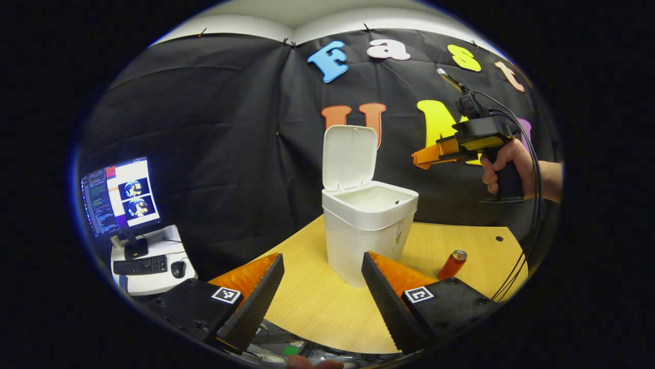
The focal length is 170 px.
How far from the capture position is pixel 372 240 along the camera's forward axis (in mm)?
315

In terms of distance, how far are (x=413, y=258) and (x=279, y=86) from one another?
116.0cm

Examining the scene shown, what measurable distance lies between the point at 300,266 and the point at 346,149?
17.38 inches

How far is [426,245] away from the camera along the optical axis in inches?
20.06

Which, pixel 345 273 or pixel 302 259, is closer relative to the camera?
pixel 345 273

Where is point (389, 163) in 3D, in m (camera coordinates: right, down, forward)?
(0.273, -0.121, 0.660)

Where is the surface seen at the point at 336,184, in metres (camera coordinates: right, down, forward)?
(0.030, -0.012, 0.454)

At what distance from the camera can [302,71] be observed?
731mm

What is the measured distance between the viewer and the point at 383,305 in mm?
77

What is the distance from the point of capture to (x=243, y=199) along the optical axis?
2.652ft

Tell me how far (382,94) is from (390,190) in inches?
19.87

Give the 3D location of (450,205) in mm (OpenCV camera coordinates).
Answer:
(558, 87, 578)

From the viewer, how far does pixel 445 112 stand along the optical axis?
18.77 inches

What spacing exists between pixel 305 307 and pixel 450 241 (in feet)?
1.936

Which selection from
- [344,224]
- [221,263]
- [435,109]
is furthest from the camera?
[221,263]

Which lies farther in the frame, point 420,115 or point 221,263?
point 221,263

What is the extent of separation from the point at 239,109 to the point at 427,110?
0.882 m

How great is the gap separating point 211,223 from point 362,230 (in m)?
0.791

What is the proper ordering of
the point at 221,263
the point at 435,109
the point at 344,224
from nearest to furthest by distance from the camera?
the point at 344,224 → the point at 435,109 → the point at 221,263

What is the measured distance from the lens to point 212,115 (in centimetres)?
56.6

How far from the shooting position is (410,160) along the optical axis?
61.5cm

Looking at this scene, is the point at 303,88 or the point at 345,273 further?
the point at 303,88

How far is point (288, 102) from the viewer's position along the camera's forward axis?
795 millimetres
